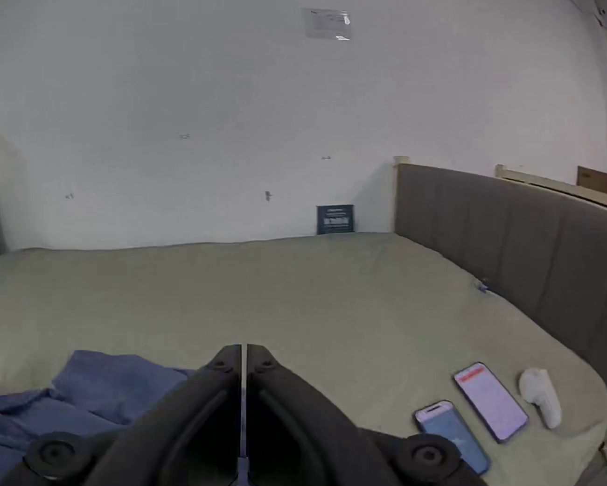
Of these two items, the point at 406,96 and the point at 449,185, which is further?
the point at 406,96

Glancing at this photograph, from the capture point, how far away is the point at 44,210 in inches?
34.95

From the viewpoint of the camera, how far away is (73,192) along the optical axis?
909 mm

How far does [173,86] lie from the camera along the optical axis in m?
0.891

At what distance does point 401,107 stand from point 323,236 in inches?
29.12

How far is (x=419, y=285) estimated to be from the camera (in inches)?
27.31

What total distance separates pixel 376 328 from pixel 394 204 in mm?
787

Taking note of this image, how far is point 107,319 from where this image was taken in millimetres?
509

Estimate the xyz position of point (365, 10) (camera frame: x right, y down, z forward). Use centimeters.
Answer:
(37.1, -110.0, 95.4)

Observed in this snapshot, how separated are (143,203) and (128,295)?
1.804 feet

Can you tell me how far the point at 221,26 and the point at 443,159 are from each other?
49.72 inches

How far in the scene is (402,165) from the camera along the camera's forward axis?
3.607ft

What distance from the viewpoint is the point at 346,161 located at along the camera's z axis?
1169mm

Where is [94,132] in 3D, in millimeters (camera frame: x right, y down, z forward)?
(-909, -501, 856)

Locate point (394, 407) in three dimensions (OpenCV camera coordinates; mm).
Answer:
(157, 259, 363)

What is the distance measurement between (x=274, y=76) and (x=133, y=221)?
35.78 inches

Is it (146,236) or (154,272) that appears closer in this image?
(154,272)

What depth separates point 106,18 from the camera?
2.212 feet

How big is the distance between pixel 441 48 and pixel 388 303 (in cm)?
138.8

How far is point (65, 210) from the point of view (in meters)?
0.922
